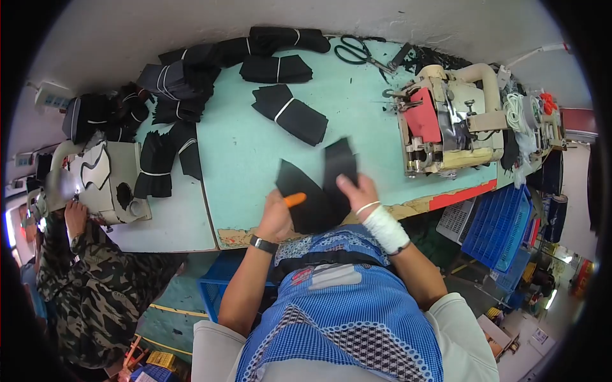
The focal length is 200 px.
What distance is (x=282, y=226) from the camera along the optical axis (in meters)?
0.383

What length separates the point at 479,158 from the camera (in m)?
0.353

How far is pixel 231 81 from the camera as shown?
41.0 centimetres

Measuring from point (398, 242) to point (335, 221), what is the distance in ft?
0.513

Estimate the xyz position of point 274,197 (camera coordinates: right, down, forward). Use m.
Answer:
(-0.060, 0.022, 0.386)

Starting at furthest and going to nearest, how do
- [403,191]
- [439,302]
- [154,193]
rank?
[403,191]
[154,193]
[439,302]

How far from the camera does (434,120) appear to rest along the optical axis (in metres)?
0.338

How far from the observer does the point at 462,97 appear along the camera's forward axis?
32.6 cm

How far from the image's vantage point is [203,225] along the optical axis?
1.539 feet

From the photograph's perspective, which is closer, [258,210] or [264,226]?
[264,226]

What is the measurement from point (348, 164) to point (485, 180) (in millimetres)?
635

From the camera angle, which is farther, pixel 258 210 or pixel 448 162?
pixel 258 210

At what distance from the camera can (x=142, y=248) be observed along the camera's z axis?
45.1cm

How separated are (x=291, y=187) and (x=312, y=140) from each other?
10.7 cm

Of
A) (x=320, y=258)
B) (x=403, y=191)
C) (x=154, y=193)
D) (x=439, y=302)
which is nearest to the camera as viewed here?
(x=439, y=302)

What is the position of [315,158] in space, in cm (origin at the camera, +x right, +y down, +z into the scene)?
(2.4, -6.4, 44.2)

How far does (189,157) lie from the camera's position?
418 mm

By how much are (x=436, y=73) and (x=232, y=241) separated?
2.142 ft

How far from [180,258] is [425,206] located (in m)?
0.995

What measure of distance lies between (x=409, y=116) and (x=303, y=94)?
0.279 metres

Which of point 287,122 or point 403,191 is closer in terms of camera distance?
point 287,122

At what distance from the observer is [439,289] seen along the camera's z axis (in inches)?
10.16

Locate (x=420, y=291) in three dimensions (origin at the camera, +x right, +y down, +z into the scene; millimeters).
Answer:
(219, 196, 280)
